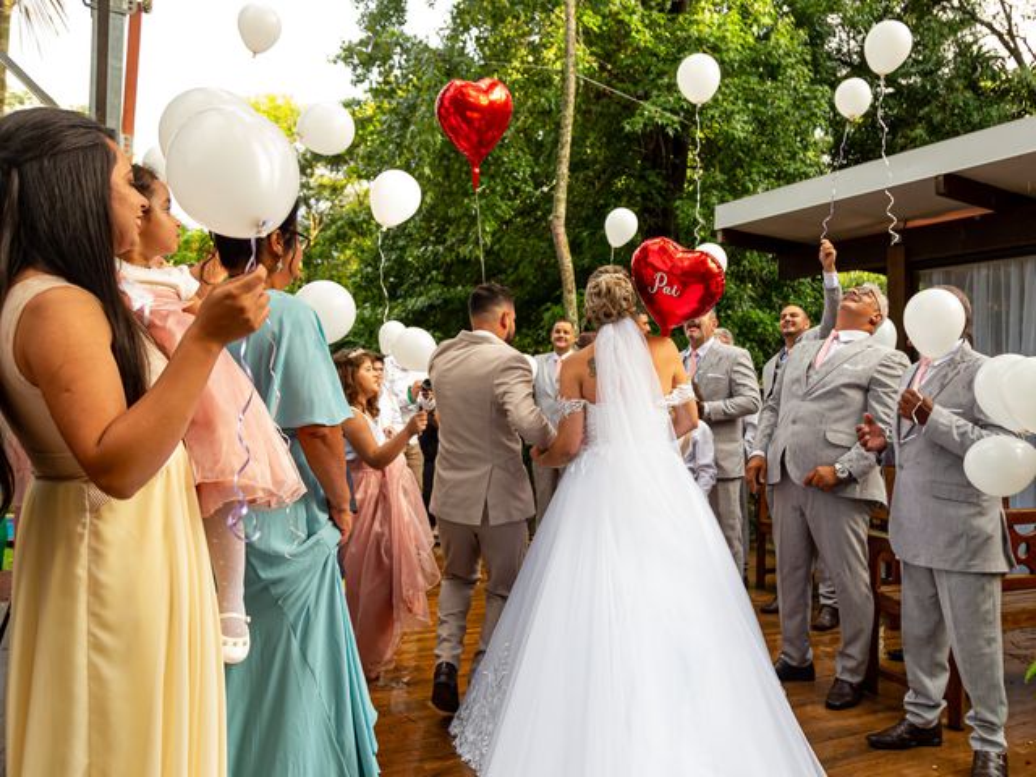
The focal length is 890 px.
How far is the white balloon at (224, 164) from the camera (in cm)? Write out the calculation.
Opposite edges: (165, 172), (299, 172)
Actual span ~ 24.5 cm
Span in pixels = 299 - 165 = 134 px
Distance = focal length * actual span / span in pixels = 890 * 24.5 / 134 = 162.7 cm
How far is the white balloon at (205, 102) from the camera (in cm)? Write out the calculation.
Opposite edges: (160, 150), (248, 102)
Actual span ~ 27.8 cm
Span in pixels = sqrt((248 - 160)**2 + (150 - 102)**2) = 100 px
Distance = focal length * actual span / span in pixels = 890 * 27.8 / 100 = 247.4 cm
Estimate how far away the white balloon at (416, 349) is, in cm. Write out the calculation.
Opposite edges: (390, 347), (436, 347)
Actual span ~ 26.7 cm
Span in pixels = 436 - 390 = 46 px
Distance = focal length * actual span / span in pixels = 890 * 26.7 / 46 = 516.6 cm
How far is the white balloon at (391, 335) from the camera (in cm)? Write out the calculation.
Opposite edges: (400, 321), (381, 353)
Actual span ~ 24.2 cm
Span in pixels = sqrt((400 - 381)**2 + (353 - 321)**2) = 37 px
Distance = focal length * actual span / span in pixels = 890 * 24.2 / 37 = 582.1 cm
